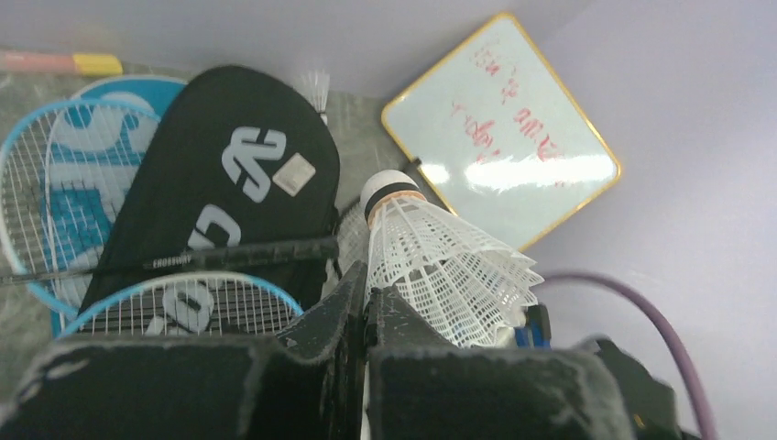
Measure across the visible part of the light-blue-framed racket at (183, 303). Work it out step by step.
Actual size ≈ 18.8 cm
Opposite edges: (94, 304), (297, 302)
Apparent size = √((297 − 94)² + (304 − 302)²) = 203 px
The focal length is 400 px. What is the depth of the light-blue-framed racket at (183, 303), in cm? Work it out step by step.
Distance = focal length × actual size ÷ apparent size = 400 × 18.8 ÷ 203 = 37.0 cm
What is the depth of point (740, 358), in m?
0.590
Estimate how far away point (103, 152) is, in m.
0.402
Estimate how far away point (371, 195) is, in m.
0.160
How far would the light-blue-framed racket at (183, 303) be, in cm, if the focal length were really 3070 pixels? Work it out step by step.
Distance = focal length × actual size ÷ apparent size = 3070 × 18.8 ÷ 203 = 284.3 cm
